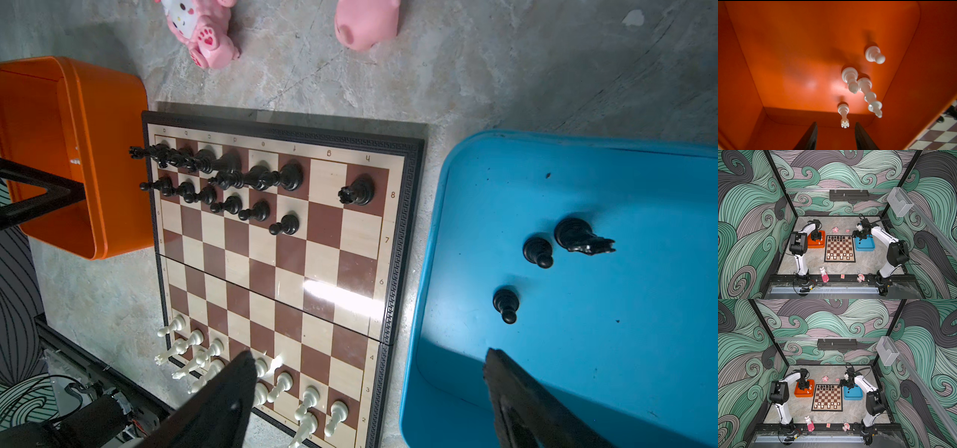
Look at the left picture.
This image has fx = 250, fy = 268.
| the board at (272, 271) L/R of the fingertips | left |
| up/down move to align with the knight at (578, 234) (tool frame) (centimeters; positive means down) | -2.0 |
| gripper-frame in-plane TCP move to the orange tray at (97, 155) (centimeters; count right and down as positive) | [-25.7, -3.1] |
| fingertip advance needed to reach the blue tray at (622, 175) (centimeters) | 7.0 |
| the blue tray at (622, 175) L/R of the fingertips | right |
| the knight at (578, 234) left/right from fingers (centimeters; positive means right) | +11.4 |
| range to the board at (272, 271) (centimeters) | 22.8 |
